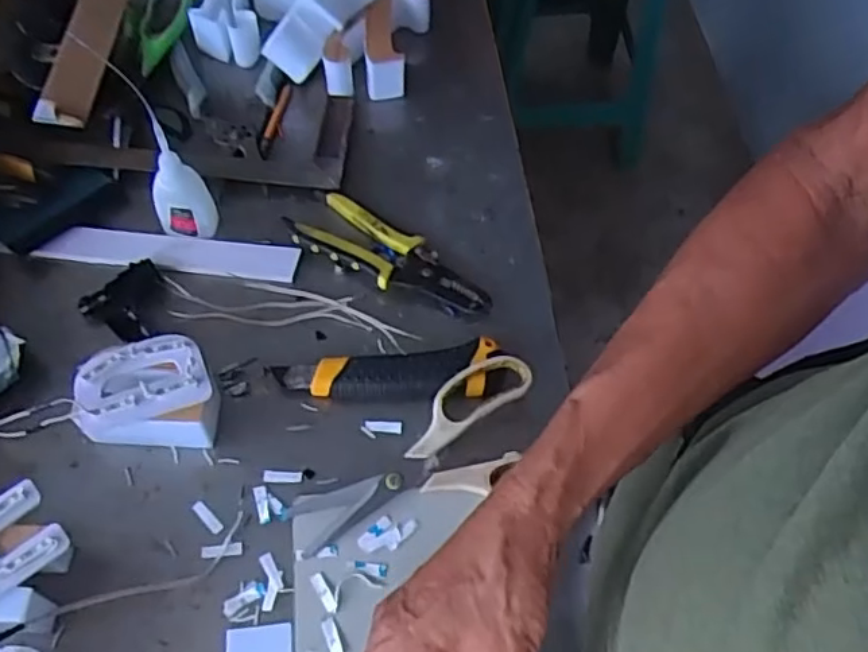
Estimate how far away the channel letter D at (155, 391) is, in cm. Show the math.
Edges: (73, 391), (219, 391)
Actual size across the line of sight: about 9.9 cm
Size in the image = 219 - 73 = 146 px
Focal length: about 760 px
Distance = focal length * actual size / size in the image = 760 * 9.9 / 146 = 51.5 cm
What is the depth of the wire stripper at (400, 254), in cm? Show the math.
Edges: (285, 217), (469, 316)
Actual size across the line of sight: about 16.2 cm
Size in the image = sqrt((469 - 285)^2 + (316 - 217)^2) = 209 px
Distance = focal length * actual size / size in the image = 760 * 16.2 / 209 = 58.9 cm
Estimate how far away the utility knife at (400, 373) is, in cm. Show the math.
Edges: (276, 382), (502, 353)
Actual size across the line of sight: about 16.2 cm
Size in the image = sqrt((502 - 276)^2 + (382 - 353)^2) = 228 px
Distance = focal length * actual size / size in the image = 760 * 16.2 / 228 = 54.0 cm
